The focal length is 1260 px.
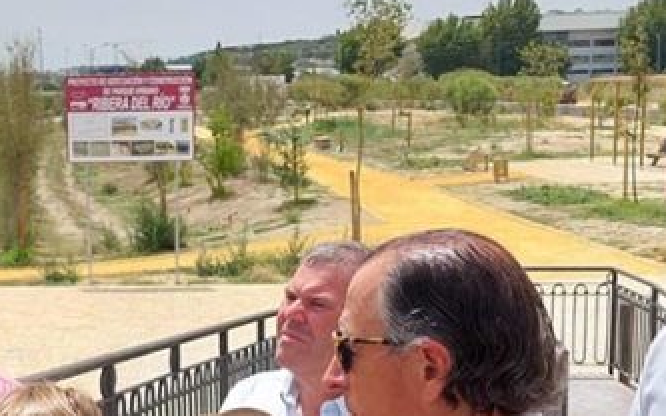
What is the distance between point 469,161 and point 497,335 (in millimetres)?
47972

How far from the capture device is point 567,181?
4216 cm

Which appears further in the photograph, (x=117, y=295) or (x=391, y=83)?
(x=391, y=83)

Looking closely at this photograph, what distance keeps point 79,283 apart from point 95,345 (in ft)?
24.7

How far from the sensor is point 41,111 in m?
33.9

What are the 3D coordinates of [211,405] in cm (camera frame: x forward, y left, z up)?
(650, 64, -103)

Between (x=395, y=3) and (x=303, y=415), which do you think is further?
(x=395, y=3)

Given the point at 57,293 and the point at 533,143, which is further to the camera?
the point at 533,143

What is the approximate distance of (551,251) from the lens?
2505cm

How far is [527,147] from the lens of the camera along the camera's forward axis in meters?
56.4

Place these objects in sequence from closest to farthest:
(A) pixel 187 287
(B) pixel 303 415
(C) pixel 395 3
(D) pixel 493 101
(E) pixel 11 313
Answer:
(B) pixel 303 415 → (E) pixel 11 313 → (A) pixel 187 287 → (C) pixel 395 3 → (D) pixel 493 101

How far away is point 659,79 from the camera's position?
7128 centimetres

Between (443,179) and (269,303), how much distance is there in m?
27.5

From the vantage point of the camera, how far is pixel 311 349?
3199 mm

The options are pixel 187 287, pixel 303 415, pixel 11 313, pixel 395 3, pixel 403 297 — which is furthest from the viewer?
pixel 395 3

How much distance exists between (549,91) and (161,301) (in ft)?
186

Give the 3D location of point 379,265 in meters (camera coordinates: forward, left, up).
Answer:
(1.75, -0.06, -0.08)

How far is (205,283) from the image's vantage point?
69.7ft

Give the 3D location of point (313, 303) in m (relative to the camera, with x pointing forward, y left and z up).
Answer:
(3.20, 0.05, -0.24)

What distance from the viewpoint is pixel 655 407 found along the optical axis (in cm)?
262

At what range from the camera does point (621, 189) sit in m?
38.6

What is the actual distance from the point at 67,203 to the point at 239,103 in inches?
404

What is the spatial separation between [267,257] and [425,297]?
22.7m
